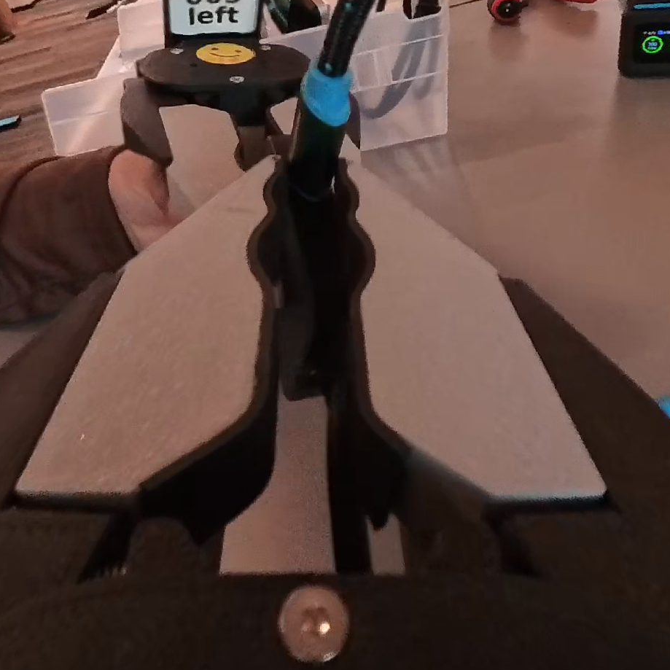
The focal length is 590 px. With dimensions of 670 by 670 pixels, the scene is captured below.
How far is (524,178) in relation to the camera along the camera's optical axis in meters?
0.362

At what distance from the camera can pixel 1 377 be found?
0.256 ft

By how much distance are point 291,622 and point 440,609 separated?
0.013 m

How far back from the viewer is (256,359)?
82 mm

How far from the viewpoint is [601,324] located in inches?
10.81

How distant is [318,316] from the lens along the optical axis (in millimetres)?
141

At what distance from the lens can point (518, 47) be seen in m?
0.501

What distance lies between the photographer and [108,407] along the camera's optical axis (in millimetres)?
75

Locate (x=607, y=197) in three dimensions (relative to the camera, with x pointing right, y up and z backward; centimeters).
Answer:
(15.7, 8.3, -33.4)

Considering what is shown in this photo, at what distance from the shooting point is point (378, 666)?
0.054 m

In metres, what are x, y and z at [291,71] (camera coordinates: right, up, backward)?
(-0.018, 0.114, -0.232)

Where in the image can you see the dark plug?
[313,147]

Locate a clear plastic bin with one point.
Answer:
[400, 79]
